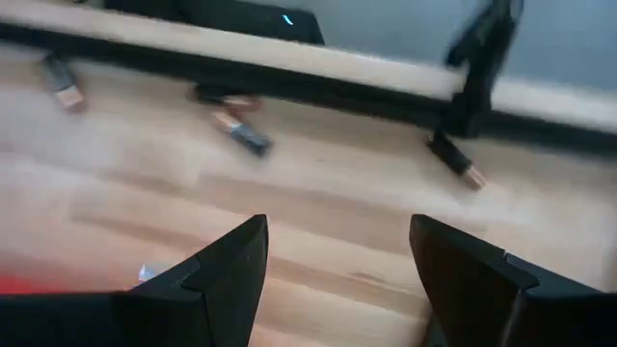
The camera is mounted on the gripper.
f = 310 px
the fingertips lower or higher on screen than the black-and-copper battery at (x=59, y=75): lower
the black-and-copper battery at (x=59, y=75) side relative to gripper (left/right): left
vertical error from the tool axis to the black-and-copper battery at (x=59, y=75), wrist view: 1.6 inches up
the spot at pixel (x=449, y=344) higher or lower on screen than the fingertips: lower
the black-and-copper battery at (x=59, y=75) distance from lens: 10.3 inches
